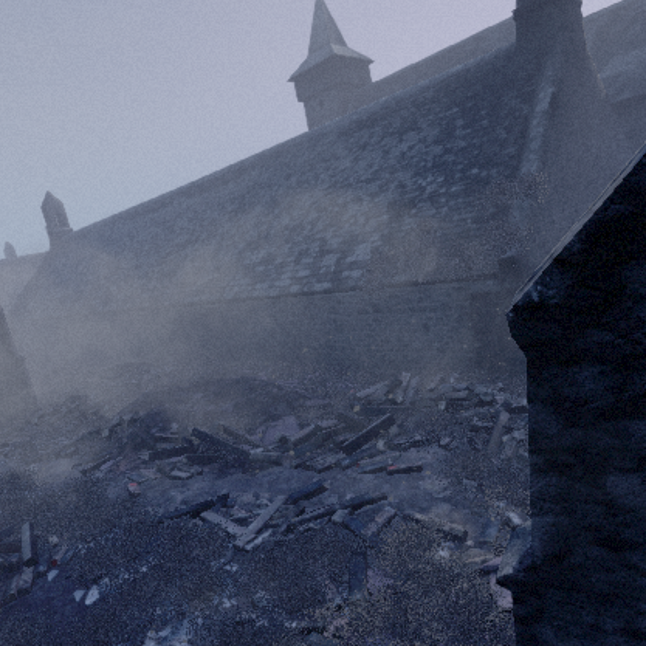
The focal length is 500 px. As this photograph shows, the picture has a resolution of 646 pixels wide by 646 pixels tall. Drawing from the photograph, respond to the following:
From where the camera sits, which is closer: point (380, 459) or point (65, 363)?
point (380, 459)

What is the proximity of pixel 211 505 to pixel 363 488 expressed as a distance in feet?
9.38

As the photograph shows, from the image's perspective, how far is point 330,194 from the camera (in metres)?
19.0

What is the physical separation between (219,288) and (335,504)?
13.7 metres

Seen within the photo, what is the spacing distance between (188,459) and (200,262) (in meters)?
13.5

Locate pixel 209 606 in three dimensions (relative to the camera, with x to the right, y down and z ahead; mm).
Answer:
(-1565, 3889, 6453)

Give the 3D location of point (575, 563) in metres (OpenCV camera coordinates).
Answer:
(1.60, 1.55, 3.27)

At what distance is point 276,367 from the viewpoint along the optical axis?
1752cm

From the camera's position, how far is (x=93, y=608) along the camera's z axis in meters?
6.47

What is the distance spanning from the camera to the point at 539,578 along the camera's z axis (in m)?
3.39

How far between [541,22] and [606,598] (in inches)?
666

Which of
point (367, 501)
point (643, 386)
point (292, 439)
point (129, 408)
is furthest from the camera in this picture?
point (129, 408)

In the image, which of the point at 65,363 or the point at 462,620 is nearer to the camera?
the point at 462,620

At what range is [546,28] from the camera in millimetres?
15666

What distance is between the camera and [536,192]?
12.6 meters

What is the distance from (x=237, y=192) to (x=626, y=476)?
23.9m

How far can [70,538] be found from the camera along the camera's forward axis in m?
8.66

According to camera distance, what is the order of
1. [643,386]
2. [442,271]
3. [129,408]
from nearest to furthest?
[643,386]
[442,271]
[129,408]

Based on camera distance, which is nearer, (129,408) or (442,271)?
(442,271)

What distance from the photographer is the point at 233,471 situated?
35.3ft

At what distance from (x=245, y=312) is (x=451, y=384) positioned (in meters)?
9.52

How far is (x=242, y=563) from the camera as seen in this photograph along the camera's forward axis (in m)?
7.38

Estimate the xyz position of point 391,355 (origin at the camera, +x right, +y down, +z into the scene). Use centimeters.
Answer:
(199, 102, 1533)
